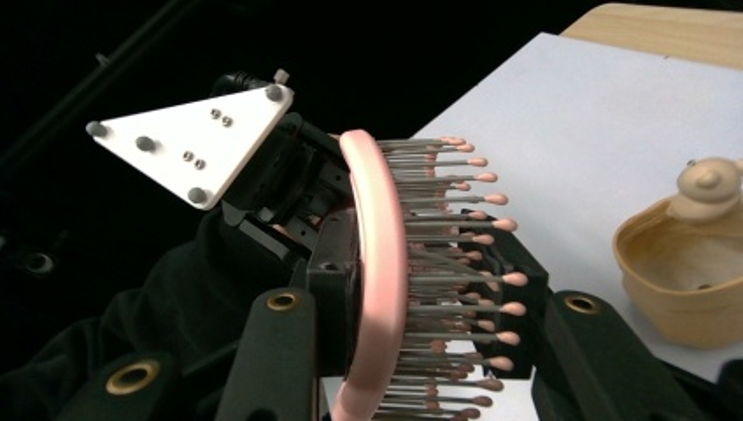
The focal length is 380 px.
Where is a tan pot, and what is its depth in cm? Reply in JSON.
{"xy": [679, 258], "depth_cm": 26.2}
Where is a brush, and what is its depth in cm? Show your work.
Position in the image: (421, 311)
Edge pixels: (364, 275), (525, 281)
Apparent size = √((525 − 364)² + (281 − 275)²) = 161 px
Physical size ≈ 3.3 cm
Depth = focal length × physical size / apparent size = 380 × 3.3 / 161 = 7.8 cm
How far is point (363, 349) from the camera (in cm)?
7.5
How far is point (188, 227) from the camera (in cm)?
118.6
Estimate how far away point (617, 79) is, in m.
0.421
